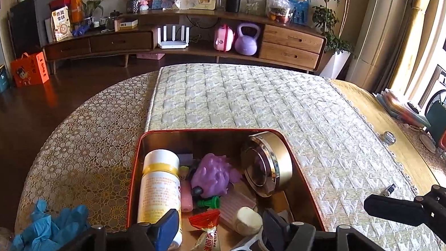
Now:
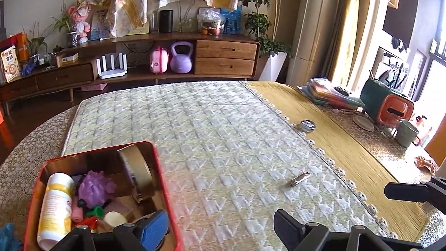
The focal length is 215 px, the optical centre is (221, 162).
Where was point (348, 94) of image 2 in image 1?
[418, 112]
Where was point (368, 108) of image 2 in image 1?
[431, 129]
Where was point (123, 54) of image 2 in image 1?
[185, 27]
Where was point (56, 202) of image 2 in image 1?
[166, 188]
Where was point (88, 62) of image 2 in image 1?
[148, 30]
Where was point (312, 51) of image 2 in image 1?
[375, 56]
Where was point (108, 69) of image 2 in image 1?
[169, 39]
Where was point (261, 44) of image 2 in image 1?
[328, 40]
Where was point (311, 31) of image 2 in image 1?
[376, 36]
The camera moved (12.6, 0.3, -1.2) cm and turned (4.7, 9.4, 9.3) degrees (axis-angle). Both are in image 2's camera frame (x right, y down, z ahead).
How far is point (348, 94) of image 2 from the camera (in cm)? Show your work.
Same point in image 1: (418, 112)
Lens distortion: too large to triangulate
Depth ~ 62.5 cm
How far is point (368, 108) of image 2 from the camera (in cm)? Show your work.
Same point in image 1: (431, 129)
Lens distortion: too large to triangulate
Depth ~ 62.3 cm
